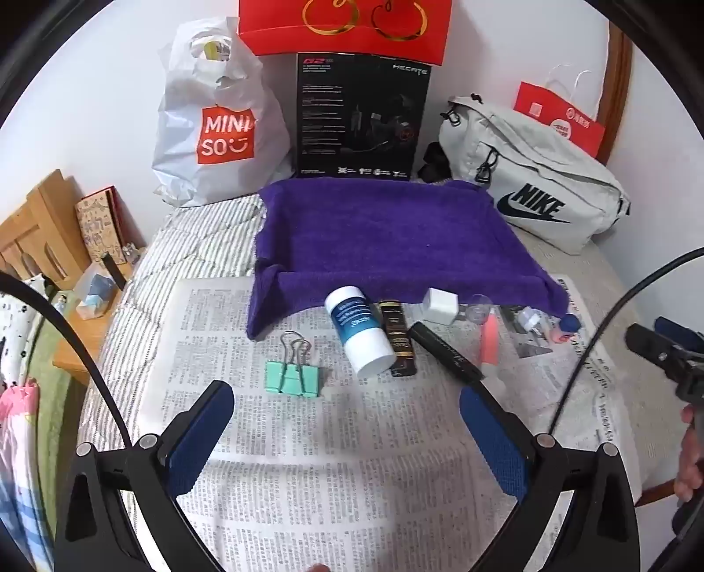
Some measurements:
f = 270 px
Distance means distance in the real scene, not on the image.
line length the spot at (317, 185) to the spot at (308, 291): 20.2 centimeters
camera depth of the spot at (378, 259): 30.9 centimeters
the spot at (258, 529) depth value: 13.1 centimeters
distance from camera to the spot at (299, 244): 31.9 centimeters
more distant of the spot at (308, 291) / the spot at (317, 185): the spot at (317, 185)
